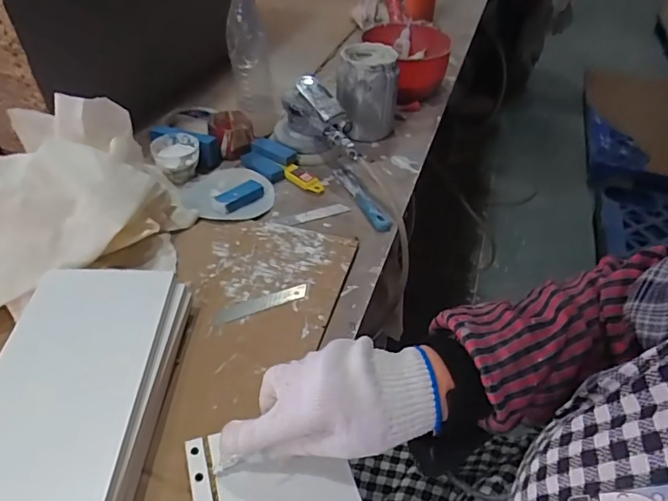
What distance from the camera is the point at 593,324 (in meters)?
0.370

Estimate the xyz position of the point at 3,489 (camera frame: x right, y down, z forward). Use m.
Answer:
(-0.255, 0.185, 0.370)

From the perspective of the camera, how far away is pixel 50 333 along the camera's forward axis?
17.06 inches

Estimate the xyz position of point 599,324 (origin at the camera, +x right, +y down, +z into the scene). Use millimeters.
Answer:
(204, 57, 369)

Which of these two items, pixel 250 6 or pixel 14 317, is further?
pixel 250 6

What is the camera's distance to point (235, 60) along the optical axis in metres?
0.698

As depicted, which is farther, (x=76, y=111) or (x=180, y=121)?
(x=180, y=121)

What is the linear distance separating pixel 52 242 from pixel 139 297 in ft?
0.328

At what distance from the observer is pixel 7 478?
1.230 ft

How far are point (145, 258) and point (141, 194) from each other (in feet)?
0.234

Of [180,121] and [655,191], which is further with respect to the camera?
[655,191]

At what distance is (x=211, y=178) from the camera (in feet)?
2.187

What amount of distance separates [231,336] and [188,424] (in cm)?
9.4

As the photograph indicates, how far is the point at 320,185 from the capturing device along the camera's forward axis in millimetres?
664

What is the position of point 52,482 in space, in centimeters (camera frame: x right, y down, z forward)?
(-22.9, 18.8, 39.0)

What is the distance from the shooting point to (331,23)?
3.843 feet

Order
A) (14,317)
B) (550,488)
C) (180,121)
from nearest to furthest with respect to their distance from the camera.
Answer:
1. (550,488)
2. (14,317)
3. (180,121)

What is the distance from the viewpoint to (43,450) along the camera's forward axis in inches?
15.61

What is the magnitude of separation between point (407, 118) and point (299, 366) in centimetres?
58.9

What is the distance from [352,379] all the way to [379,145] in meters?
0.496

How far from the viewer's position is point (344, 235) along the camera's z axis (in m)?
0.588

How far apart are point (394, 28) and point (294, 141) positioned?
1.240 ft

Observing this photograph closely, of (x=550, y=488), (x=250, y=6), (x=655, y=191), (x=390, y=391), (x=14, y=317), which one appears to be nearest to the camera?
(x=550, y=488)
